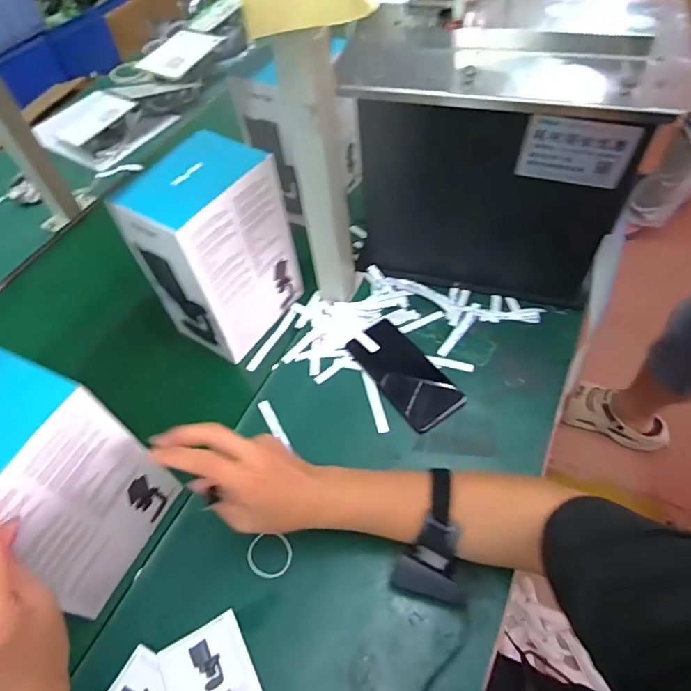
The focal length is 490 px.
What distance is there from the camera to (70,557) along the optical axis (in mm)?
433

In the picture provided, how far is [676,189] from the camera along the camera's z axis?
1.636m

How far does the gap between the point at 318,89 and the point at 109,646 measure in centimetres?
57.1

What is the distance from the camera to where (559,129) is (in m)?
0.478

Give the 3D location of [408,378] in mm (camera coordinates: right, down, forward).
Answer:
(80, 42, 617)

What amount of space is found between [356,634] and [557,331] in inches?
17.28

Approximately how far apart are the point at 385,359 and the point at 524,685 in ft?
1.244

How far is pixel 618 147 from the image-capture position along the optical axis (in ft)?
1.552

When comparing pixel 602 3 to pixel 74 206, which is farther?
pixel 74 206

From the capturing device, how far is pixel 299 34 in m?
0.422

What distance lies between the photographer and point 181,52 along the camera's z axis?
1.121 meters

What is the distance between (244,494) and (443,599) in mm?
218

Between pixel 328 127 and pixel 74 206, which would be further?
pixel 74 206

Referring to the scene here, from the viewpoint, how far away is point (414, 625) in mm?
462

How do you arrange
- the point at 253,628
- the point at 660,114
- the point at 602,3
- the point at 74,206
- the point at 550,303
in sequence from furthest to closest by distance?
the point at 74,206 → the point at 550,303 → the point at 602,3 → the point at 253,628 → the point at 660,114

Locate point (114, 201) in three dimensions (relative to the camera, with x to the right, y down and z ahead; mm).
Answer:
(-251, -156, 528)

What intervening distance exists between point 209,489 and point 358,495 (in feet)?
0.445

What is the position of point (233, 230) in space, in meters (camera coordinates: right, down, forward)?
(-0.127, -0.130, 0.550)

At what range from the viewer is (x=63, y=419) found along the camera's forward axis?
0.377 metres

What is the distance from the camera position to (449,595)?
0.469 metres

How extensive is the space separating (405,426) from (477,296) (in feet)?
0.755

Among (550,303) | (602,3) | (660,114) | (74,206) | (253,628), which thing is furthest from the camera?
(74,206)

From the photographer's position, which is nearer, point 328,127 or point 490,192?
point 328,127
